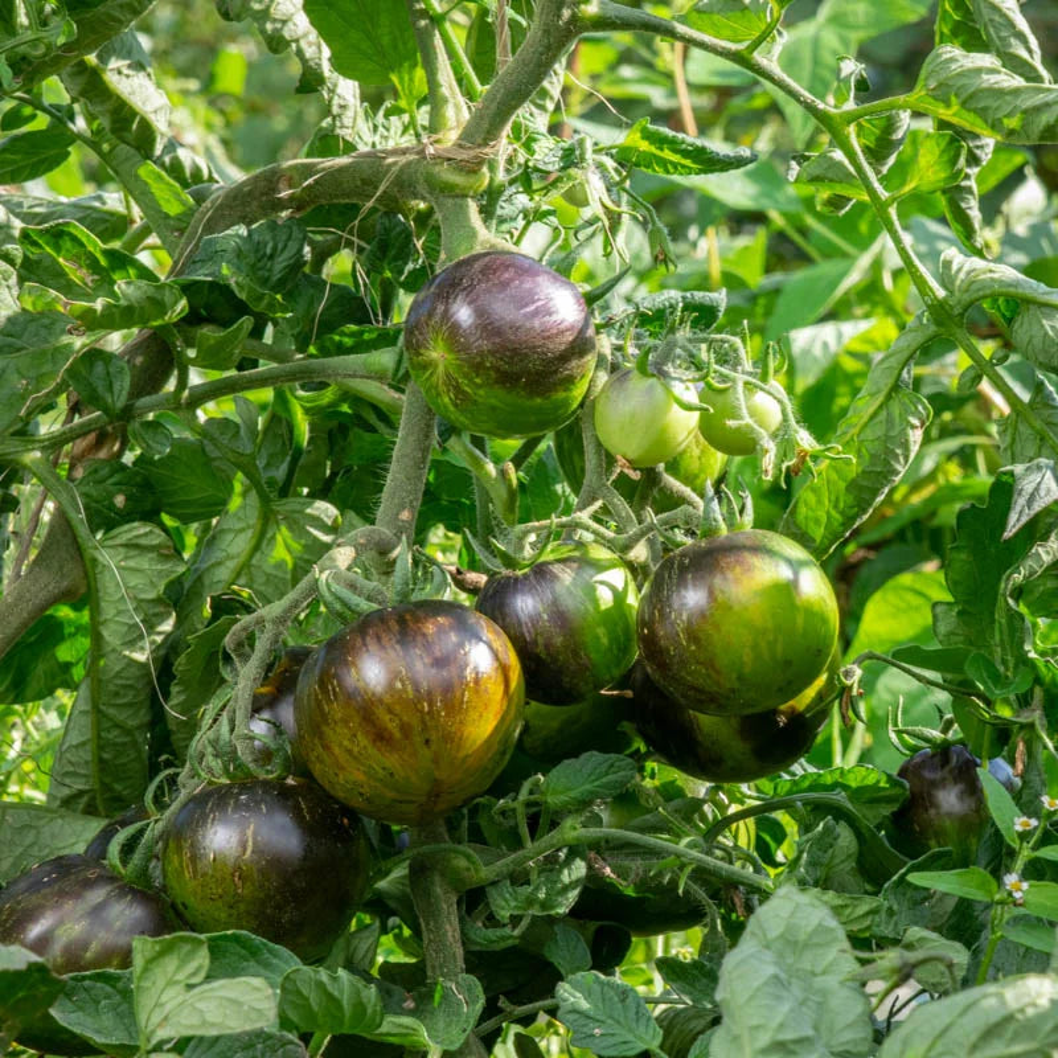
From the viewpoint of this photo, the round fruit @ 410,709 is 0.533 m away.
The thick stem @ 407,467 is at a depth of 0.601 m.
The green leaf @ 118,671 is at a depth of 0.666 m.
